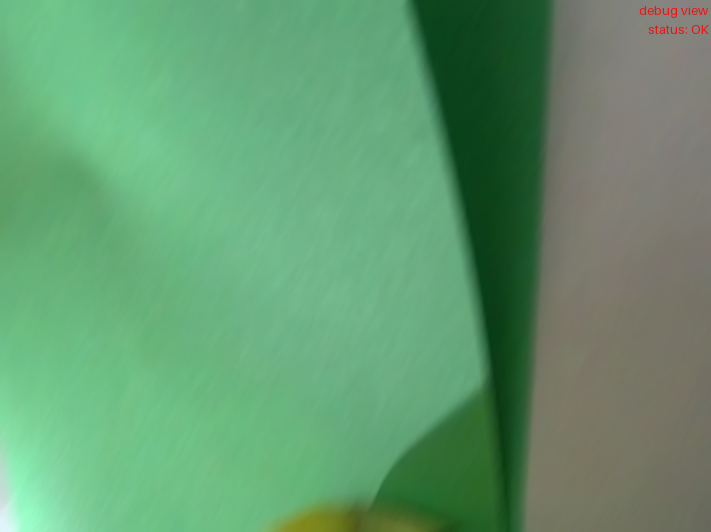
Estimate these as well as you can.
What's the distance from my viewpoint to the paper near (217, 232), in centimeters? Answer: approx. 9.0 centimetres
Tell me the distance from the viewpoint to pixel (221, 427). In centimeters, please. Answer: approx. 10.1 centimetres
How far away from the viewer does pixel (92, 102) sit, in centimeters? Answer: approx. 9.6 centimetres
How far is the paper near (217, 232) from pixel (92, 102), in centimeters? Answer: approx. 2.4 centimetres
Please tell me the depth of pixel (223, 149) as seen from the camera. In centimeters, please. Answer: approx. 8.6 centimetres
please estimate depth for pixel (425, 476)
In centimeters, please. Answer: approx. 8.3 centimetres
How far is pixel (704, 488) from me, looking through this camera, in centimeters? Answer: approx. 6.5 centimetres
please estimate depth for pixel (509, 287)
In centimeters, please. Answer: approx. 7.0 centimetres
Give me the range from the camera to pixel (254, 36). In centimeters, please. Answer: approx. 7.9 centimetres
